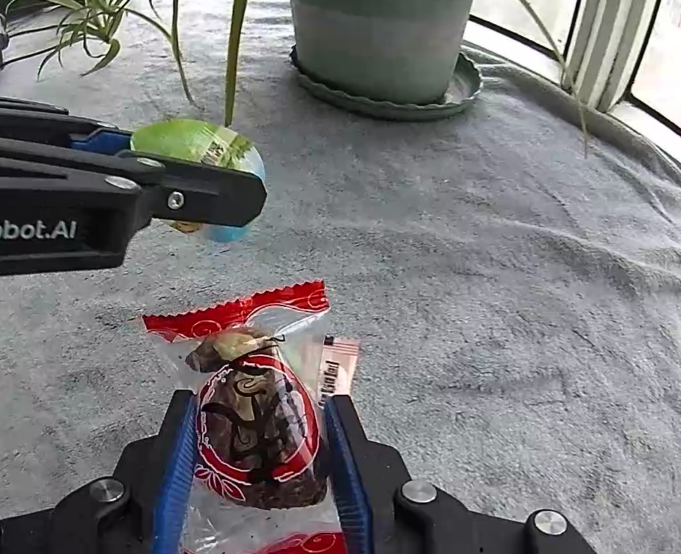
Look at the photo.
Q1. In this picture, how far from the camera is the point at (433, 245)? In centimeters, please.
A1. 22.2 cm

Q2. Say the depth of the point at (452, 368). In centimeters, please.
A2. 18.2 cm

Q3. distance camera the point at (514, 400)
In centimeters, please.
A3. 17.8 cm

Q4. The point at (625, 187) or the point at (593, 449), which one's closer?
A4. the point at (593, 449)

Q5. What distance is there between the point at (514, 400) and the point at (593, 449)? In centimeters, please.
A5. 4.6 cm

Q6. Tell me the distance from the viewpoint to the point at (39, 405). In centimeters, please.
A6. 15.4 cm

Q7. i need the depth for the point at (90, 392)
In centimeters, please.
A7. 16.2 cm

